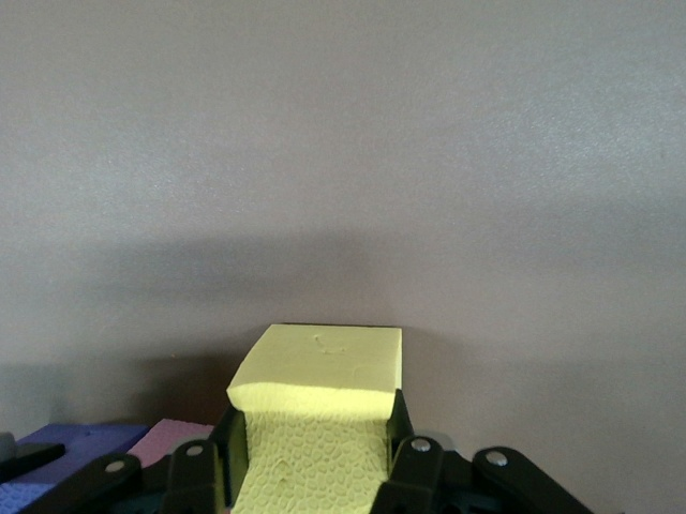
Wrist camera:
range the yellow block at pixel (318, 413) to the point at (393, 40):
15.3 cm
point-to-point distance the point at (444, 232)–the point at (133, 464):
14.2 cm
nearer item, the yellow block at pixel (318, 413) vs the point at (41, 199):
The yellow block at pixel (318, 413)
point-to-point distance the point at (148, 177)–the point at (41, 199):
6.0 cm
